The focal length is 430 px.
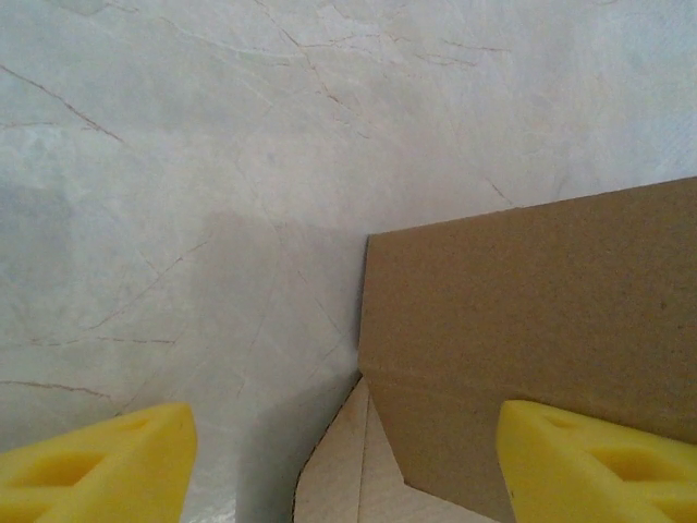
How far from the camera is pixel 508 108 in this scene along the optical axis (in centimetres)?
18.6

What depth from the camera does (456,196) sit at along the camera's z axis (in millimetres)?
166

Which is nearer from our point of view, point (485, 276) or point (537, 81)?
point (485, 276)

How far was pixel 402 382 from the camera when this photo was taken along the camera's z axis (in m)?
0.118

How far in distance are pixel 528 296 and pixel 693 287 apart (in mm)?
27

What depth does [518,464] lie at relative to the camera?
0.084 metres

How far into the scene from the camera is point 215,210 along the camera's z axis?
4.14 inches

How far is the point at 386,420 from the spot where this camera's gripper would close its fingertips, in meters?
0.048

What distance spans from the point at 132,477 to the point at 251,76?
0.304 feet

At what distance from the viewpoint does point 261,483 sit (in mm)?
117

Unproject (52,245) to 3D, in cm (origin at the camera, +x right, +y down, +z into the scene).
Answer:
(-5.8, -0.3, 8.4)

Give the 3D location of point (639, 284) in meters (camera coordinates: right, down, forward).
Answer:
(0.051, 0.004, 0.073)

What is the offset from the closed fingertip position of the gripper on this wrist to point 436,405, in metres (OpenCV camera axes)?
(0.024, 0.002, 0.018)

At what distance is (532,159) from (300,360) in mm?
150

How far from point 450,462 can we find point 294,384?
0.049 meters

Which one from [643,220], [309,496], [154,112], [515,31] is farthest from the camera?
[515,31]

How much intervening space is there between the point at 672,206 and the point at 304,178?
8.4 cm

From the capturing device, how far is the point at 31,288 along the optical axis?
0.082m

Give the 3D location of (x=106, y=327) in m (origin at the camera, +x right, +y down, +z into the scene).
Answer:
(-0.051, 0.014, 0.091)

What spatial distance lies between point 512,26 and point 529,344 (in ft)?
0.526

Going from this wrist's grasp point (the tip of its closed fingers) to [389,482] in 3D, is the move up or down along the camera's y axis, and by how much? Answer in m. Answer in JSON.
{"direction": "down", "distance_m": 0.040}

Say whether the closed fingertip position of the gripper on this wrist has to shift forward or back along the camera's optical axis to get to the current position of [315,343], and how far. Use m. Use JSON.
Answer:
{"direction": "forward", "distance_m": 0.033}

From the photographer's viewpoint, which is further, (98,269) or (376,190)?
(376,190)

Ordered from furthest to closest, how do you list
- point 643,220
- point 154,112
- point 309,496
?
point 309,496
point 154,112
point 643,220

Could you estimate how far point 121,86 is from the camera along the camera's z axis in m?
0.091

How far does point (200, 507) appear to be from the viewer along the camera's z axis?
106mm

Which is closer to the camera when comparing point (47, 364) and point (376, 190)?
point (47, 364)
